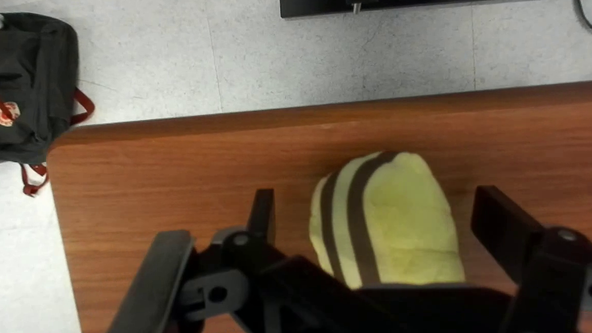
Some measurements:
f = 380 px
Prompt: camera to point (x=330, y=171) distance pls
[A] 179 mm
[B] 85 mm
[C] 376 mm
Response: [A]

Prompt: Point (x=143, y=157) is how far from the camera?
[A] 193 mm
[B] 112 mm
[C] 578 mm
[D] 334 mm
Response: [A]

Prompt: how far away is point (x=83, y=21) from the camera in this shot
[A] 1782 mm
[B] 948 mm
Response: [B]

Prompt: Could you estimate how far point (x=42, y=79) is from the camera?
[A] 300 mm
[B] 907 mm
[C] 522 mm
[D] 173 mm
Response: [B]

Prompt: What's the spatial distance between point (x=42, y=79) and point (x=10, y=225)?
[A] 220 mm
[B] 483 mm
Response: [B]

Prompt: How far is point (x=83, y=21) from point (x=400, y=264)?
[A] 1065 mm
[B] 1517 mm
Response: [A]

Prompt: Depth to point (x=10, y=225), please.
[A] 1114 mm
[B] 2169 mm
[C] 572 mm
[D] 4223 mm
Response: [A]

